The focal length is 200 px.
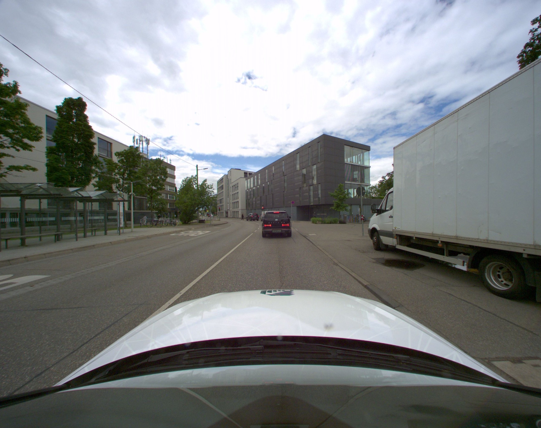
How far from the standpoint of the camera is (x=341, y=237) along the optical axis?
38.0ft

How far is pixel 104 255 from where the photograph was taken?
806 cm

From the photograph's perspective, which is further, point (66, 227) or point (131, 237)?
point (66, 227)

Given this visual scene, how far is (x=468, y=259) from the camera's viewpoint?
12.7 ft

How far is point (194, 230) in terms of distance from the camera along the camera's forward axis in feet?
64.9

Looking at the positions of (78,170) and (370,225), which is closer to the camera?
(370,225)

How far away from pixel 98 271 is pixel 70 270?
43.4 inches

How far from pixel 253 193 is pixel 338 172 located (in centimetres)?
3312

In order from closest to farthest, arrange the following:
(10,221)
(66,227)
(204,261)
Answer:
(204,261)
(10,221)
(66,227)

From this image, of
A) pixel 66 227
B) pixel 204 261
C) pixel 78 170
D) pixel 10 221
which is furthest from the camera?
pixel 66 227

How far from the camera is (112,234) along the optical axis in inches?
564

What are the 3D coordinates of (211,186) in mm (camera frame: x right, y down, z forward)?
(-9470, -3880, 30508)

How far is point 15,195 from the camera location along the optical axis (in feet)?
30.4

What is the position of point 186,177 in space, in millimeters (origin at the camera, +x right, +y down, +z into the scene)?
(-12996, -5172, 30060)

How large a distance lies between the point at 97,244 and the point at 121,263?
437cm

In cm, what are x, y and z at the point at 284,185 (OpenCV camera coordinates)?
(205, -556, 4223)

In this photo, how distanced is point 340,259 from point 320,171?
26527 millimetres

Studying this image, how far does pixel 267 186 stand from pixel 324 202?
2244 cm

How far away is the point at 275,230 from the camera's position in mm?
12092

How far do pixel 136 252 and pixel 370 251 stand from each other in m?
9.65

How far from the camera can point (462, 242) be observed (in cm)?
376

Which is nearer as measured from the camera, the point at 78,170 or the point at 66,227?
the point at 78,170

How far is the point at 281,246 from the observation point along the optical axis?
30.3 feet
